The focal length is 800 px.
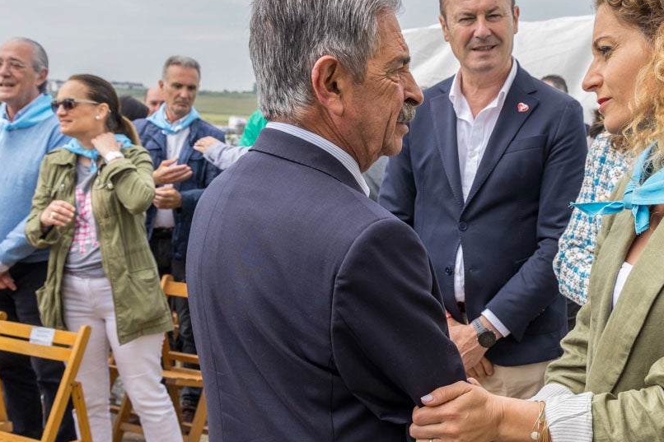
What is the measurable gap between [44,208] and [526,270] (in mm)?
2724

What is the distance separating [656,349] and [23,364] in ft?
13.5

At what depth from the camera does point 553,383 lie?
1865mm

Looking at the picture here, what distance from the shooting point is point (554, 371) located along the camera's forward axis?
1920 mm

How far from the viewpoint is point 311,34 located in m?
1.55

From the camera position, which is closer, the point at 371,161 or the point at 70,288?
the point at 371,161

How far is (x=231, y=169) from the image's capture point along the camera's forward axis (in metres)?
1.63

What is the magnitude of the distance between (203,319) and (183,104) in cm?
482

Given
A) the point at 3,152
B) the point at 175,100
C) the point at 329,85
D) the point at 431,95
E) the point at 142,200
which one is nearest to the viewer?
the point at 329,85

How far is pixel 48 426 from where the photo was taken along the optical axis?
3.92m

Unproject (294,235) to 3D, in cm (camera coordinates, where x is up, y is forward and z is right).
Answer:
(-3, 142, -6)

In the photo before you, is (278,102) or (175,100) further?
(175,100)

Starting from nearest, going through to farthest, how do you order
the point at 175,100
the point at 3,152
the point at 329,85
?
the point at 329,85 → the point at 3,152 → the point at 175,100

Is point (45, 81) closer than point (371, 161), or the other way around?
point (371, 161)

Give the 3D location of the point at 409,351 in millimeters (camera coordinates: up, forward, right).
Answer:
(-235, 1415, 140)

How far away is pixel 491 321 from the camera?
294 cm

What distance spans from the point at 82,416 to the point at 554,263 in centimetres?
259

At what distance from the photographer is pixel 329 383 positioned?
143 cm

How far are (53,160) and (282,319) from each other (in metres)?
3.42

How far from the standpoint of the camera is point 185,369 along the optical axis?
17.0 ft

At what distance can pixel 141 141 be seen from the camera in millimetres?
6222

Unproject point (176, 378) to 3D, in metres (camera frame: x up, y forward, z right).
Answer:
(-0.96, 4.95, -0.94)

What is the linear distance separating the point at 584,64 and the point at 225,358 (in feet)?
25.2
